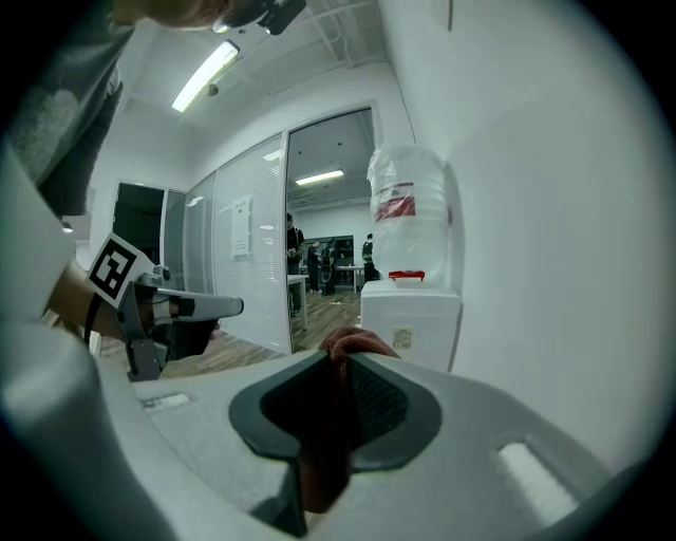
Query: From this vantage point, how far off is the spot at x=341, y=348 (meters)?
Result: 0.10 m
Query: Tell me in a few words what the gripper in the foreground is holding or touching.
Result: A reddish-brown cloth.
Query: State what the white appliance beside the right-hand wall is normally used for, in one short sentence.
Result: It is normally used for dispensing drinking water.
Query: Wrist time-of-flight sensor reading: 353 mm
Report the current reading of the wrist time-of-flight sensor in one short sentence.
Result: The wrist time-of-flight sensor reads 353 mm.
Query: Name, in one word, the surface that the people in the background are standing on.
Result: Floor
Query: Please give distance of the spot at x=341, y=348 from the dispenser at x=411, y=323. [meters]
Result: 0.37 m
